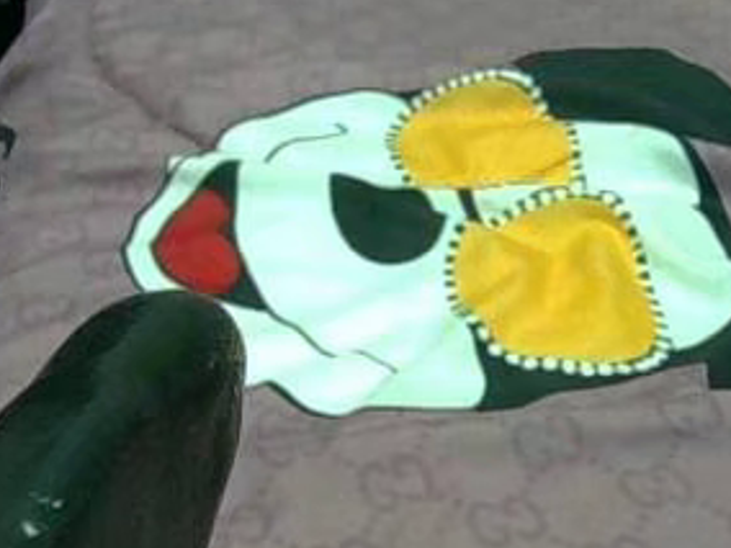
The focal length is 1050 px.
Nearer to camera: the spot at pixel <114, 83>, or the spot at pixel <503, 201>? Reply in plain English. The spot at pixel <503, 201> is closest.
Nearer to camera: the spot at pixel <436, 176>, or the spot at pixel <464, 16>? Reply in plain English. The spot at pixel <436, 176> is closest.
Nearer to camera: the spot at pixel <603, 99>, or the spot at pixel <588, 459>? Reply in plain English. The spot at pixel <588, 459> is closest.
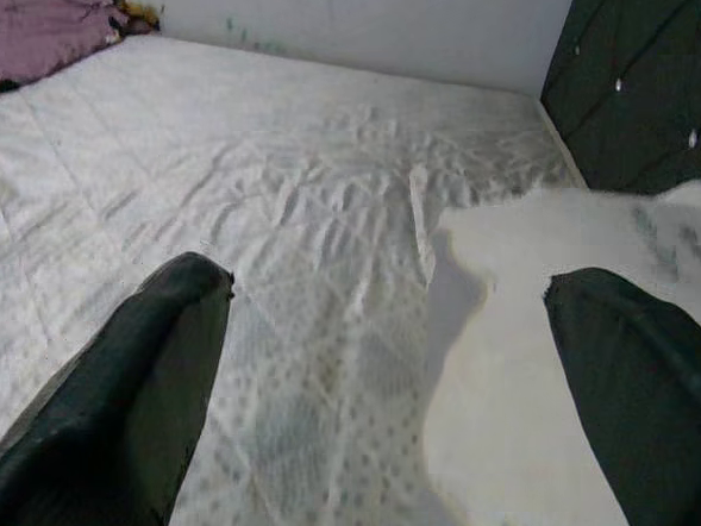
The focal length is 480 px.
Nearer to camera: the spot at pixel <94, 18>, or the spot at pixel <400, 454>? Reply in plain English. The spot at pixel <400, 454> is closest.
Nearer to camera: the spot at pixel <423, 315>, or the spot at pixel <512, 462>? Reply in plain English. The spot at pixel <512, 462> is closest.
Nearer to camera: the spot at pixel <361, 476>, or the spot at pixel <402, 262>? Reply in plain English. The spot at pixel <361, 476> is closest.
